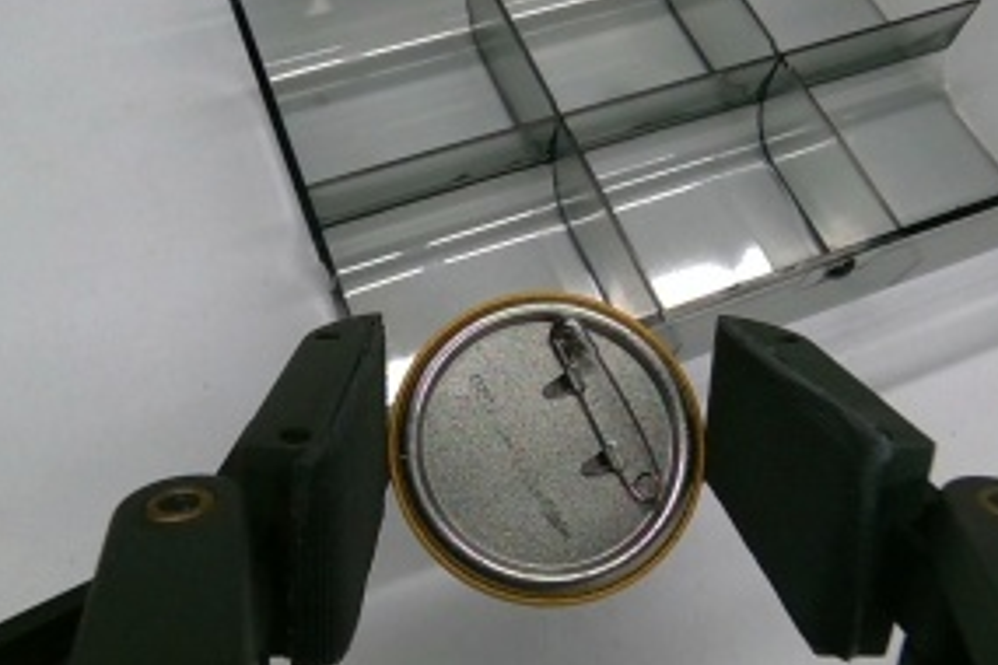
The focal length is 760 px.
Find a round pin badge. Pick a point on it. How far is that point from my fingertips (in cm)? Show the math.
Where the fingertips would meet: pixel (565, 385), depth: about 11.2 cm
Round pin badge: pixel (544, 428), depth: about 9.9 cm
Forward = object depth - fingertip depth = 9.9 - 11.2 = -1.3 cm
Right of the fingertips: about -0.4 cm
Down from the fingertips: about 0.5 cm
Straight-line distance = sqrt(forward^2 + right^2 + down^2) = sqrt((-1.3)^2 + (-0.4)^2 + 0.5^2) = 1.4 cm
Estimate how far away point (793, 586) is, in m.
0.09
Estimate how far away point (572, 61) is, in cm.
21.1
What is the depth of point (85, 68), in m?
0.20
